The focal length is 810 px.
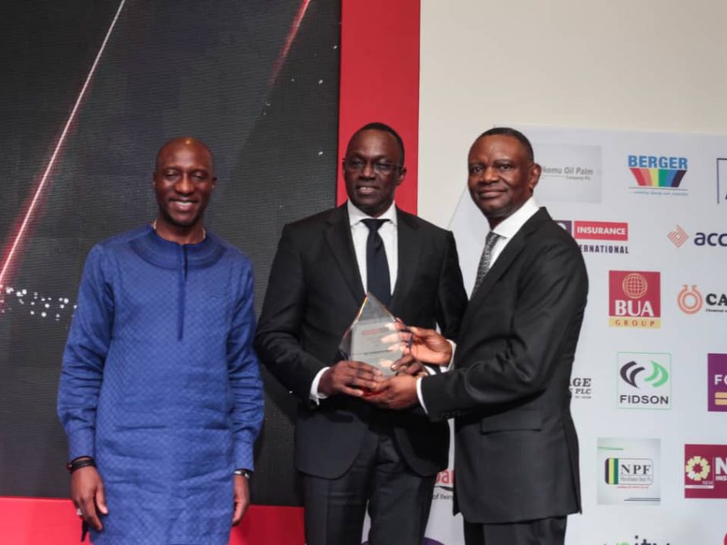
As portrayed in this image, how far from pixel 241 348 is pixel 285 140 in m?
1.51

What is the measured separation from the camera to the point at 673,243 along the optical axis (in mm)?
4068

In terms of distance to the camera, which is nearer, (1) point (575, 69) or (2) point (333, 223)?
(2) point (333, 223)

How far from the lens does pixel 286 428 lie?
3.77 m

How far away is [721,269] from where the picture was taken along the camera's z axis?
4.08 m

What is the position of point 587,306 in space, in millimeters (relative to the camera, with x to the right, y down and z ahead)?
(1097, 168, 3988)

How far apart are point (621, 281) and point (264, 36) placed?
2.12 meters

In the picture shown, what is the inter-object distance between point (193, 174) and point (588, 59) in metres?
2.41

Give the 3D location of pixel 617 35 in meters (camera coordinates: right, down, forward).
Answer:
(1.30, -1.21, 4.18)

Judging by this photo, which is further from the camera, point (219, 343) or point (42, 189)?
point (42, 189)

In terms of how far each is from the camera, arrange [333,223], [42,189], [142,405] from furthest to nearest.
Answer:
[42,189] > [333,223] > [142,405]

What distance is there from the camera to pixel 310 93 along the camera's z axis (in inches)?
155

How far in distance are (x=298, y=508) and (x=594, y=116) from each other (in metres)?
2.42

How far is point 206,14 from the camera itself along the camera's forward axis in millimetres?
3945

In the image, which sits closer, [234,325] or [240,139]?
[234,325]

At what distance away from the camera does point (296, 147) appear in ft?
12.8

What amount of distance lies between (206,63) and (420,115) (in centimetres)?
106

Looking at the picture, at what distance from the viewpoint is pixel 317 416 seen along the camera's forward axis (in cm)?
268

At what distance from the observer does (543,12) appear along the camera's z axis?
414 centimetres

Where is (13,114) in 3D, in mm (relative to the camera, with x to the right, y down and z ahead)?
(-1652, -747, 3844)

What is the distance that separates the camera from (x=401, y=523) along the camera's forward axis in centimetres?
264

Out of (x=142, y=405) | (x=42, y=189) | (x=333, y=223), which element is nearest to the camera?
(x=142, y=405)

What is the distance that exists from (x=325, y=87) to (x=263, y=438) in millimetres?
1691
